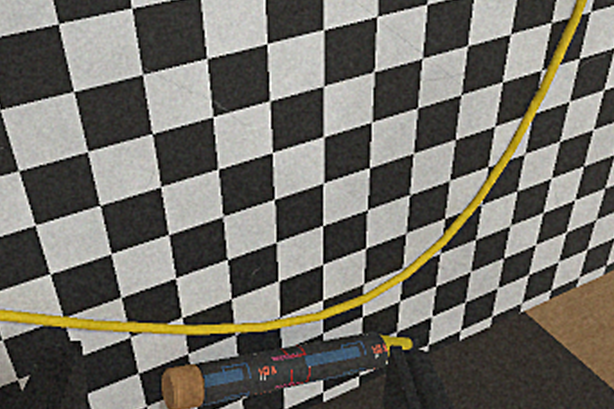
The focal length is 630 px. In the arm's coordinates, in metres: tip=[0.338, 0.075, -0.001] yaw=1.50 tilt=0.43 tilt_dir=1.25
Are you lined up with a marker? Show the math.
Marker: pixel (275, 368)
Where the gripper would land: (112, 141)
Gap right in the picture ≈ 0.050 m
Gap up in the picture ≈ -0.103 m
Picture right, in the arm's axes = (cos(yaw), sin(yaw)) = (cos(1.50), sin(1.50)) = (0.071, 0.997)
Picture up, in the arm's axes = (-sin(yaw), cos(yaw)) = (-0.997, 0.071)
Move = gap right × picture right + gap up × picture up = 0.050 × (0.071, 0.997) + (-0.103) × (-0.997, 0.071) = (0.106, 0.043) m
Goal = tip + move = (0.338, 0.075) + (0.106, 0.043) = (0.444, 0.118) m
Length of the move = √(0.106² + 0.043²) = 0.114 m
Lined up (within 0.02 m)? 0.114 ≥ 0.02, so no
